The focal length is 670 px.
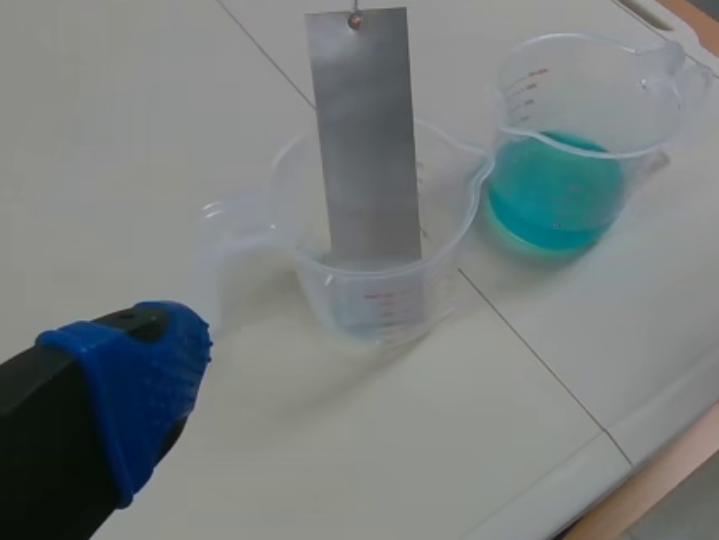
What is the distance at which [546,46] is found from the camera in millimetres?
362

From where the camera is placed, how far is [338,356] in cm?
34.1

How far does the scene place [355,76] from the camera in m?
0.300

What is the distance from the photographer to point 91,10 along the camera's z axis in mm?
506

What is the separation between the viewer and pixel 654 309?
1.161 ft

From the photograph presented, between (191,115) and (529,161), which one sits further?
(191,115)

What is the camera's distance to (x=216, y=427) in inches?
12.57

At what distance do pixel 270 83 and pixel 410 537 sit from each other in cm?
31.1

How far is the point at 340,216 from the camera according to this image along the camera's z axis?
0.328 metres

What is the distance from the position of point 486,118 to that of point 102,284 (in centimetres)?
25.9

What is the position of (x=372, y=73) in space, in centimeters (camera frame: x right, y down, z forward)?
(0.6, -8.7, 30.0)

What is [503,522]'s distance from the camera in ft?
0.952

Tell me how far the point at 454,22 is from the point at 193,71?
19.3 cm

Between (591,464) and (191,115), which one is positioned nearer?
(591,464)

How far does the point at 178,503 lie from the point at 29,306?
14.0 cm

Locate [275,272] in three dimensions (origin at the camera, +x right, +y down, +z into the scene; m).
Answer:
(-0.045, 0.002, 0.371)

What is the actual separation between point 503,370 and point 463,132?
0.174 m

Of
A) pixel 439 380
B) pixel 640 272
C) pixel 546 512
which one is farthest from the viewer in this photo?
pixel 640 272

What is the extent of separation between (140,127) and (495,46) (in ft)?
0.826

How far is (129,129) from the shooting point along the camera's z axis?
1.435 ft

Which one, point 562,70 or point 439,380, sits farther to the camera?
point 562,70

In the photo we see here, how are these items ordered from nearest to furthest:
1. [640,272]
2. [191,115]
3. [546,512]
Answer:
[546,512] < [640,272] < [191,115]

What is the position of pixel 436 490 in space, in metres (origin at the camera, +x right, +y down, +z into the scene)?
(0.036, 0.102, 0.300)
